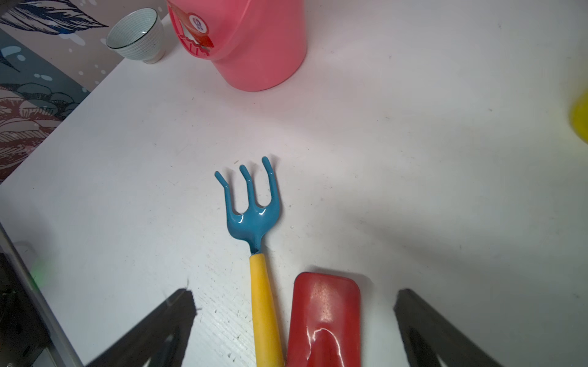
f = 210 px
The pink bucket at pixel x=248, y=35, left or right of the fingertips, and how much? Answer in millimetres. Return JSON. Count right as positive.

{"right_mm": -58}

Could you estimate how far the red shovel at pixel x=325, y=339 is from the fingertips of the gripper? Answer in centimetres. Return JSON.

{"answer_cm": 13.9}

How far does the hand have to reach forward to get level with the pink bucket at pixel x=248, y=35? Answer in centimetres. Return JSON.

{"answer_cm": 22.6}

